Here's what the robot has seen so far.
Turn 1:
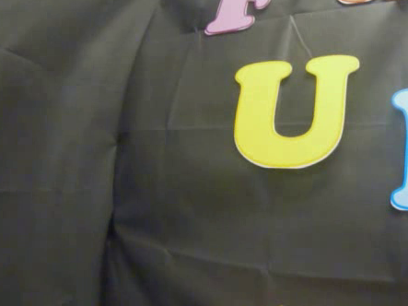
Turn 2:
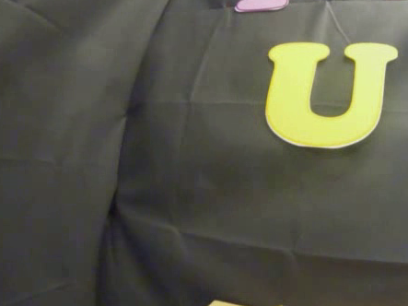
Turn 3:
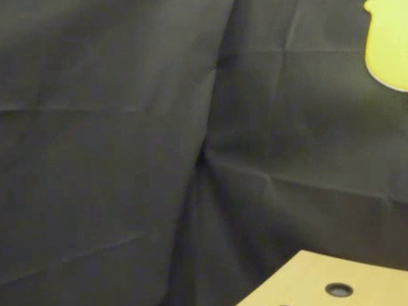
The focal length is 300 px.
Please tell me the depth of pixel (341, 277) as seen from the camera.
Approximately 52.0 cm.
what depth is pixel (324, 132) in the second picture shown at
Approximately 71.7 cm.
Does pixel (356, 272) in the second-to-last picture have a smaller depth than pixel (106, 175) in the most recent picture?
Yes.
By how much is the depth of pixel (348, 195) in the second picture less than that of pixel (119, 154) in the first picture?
51.2 cm.
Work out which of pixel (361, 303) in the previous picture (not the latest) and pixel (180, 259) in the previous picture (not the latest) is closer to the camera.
Pixel (361, 303) in the previous picture (not the latest).
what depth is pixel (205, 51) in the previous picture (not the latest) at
Approximately 99.8 cm.
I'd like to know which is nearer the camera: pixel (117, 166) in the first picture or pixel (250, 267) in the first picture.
Pixel (250, 267) in the first picture.
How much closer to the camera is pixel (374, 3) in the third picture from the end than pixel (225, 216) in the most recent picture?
32.0 cm.
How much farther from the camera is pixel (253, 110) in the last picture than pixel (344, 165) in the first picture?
29.3 cm.
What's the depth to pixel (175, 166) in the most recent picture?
Approximately 104.2 cm.
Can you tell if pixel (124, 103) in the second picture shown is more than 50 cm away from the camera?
Yes.
